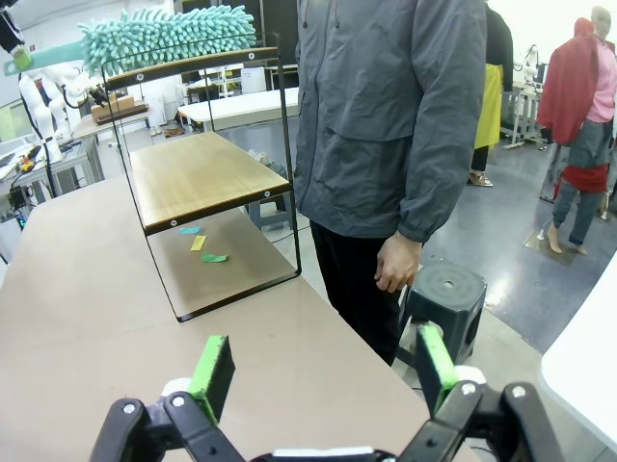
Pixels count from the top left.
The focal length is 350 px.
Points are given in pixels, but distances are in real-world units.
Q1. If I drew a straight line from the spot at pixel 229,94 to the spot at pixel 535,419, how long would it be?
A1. 19.1 ft

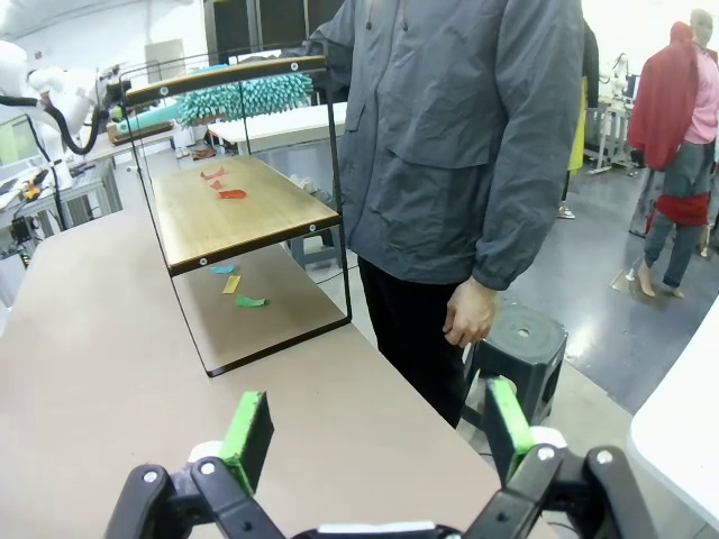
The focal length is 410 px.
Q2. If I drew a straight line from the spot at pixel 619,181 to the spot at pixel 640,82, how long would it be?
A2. 7.2 ft

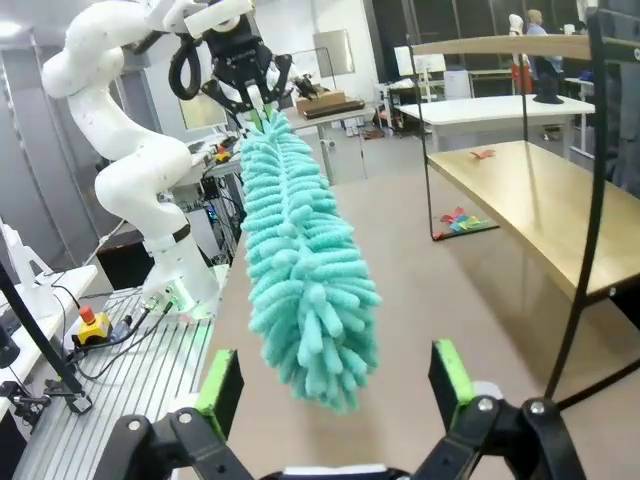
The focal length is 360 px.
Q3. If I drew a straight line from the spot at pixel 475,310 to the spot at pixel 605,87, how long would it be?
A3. 1.2 ft

